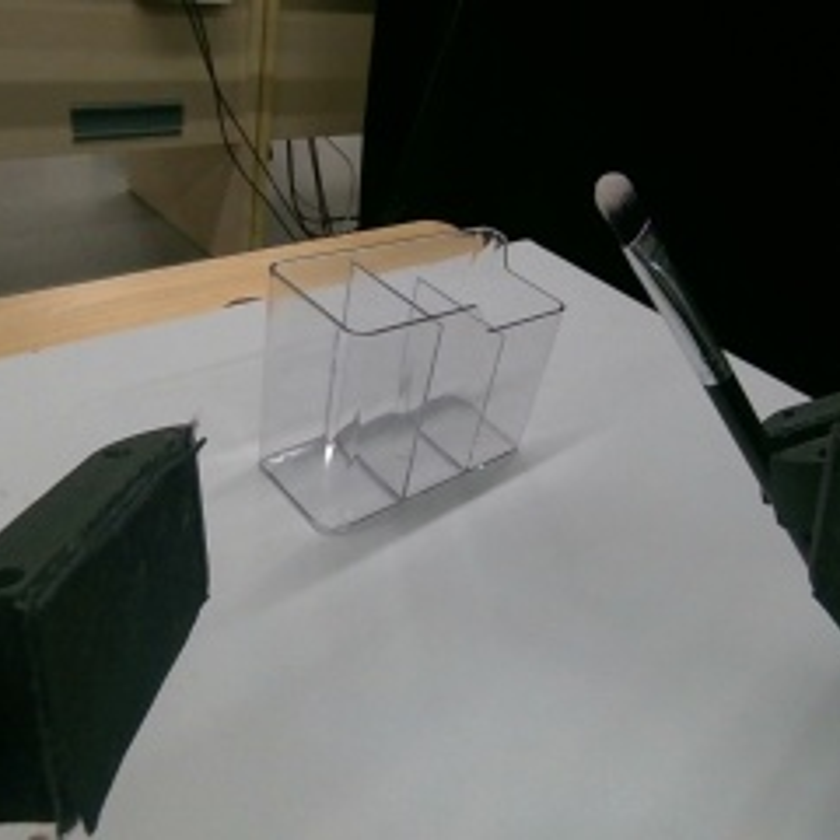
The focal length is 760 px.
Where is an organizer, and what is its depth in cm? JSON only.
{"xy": [411, 330], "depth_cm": 28.4}
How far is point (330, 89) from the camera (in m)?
1.611
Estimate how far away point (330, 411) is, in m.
0.296
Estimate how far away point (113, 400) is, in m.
0.372
